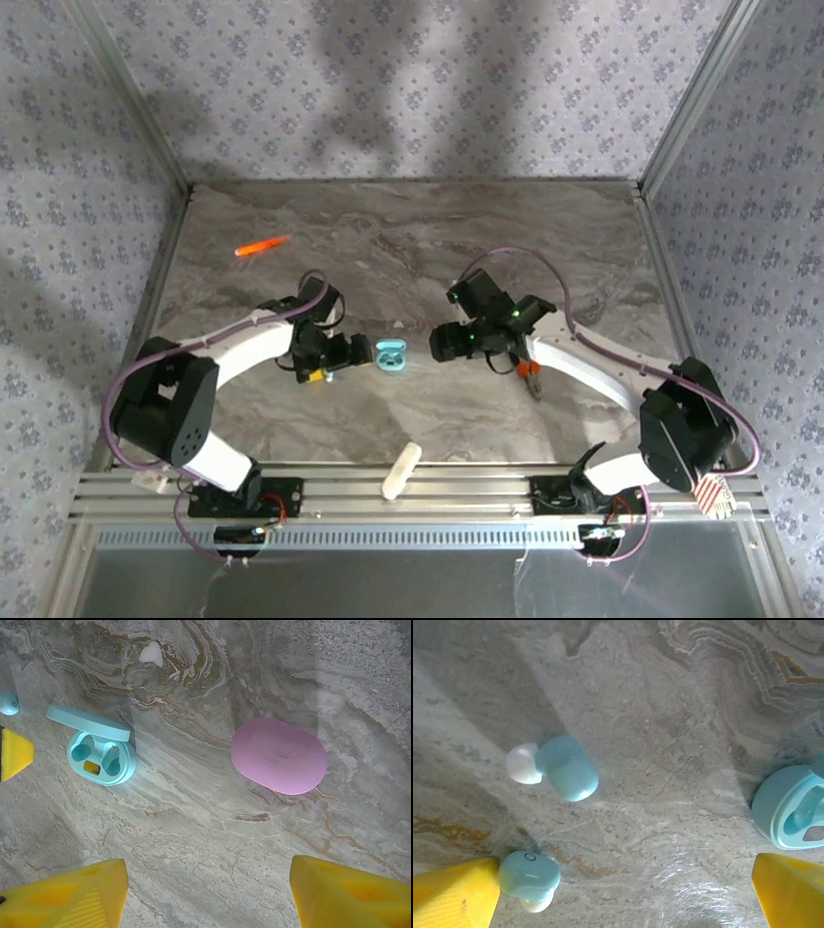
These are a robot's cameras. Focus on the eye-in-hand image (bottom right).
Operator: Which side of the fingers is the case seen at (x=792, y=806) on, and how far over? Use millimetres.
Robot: Right: 70 mm.
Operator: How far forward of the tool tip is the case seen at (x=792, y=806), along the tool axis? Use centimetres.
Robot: Approx. 2.0 cm.
